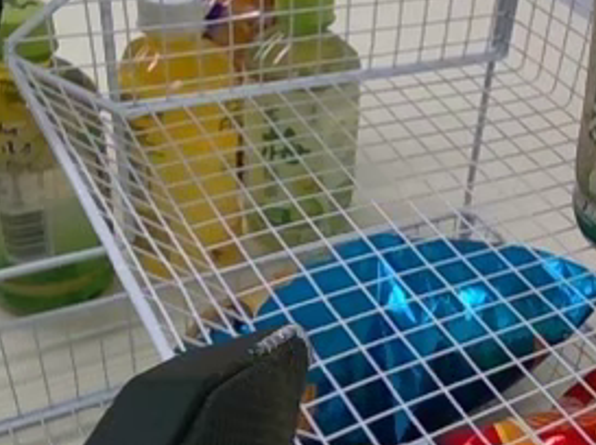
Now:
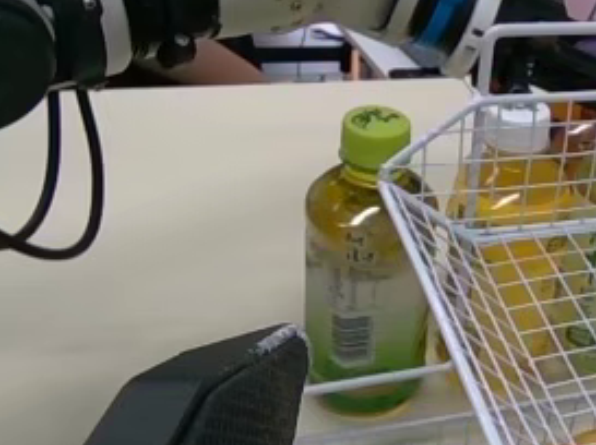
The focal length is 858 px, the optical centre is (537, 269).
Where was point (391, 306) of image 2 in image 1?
[63, 196]
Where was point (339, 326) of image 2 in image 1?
[8, 223]
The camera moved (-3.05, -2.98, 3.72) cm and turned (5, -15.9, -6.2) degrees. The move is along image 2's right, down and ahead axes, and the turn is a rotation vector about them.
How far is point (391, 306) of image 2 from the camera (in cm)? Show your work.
Match in image 1: (63, 196)
Lens distortion: small
With the camera's turn undone = (63, 196) rotated by (-5, 15.9, 6.2) degrees = (345, 242)
Shift in y = 242 - 306 = -64 px
Pixels from centre = 242 - 269 = -27 px
Depth = (focal length * move down - pixels from centre * move ahead) / shift = (858 * (-2.98) - (-27) * 3.72) / (-64) = (-2556.84 - (-100.44)) / (-64) = -2456.4 / (-64) = 38.4 cm
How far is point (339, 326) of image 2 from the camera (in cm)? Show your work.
Match in image 1: (8, 223)
Lens distortion: small
With the camera's turn undone = (8, 223) rotated by (-5, 15.9, 6.2) degrees = (299, 261)
Shift in y = 261 - 326 = -65 px
Pixels from centre = 261 - 269 = -8 px
Depth = (focal length * move down - pixels from centre * move ahead) / shift = (858 * (-2.98) - (-8) * 3.72) / (-65) = (-2556.84 - (-29.76)) / (-65) = -2527.08 / (-65) = 38.9 cm
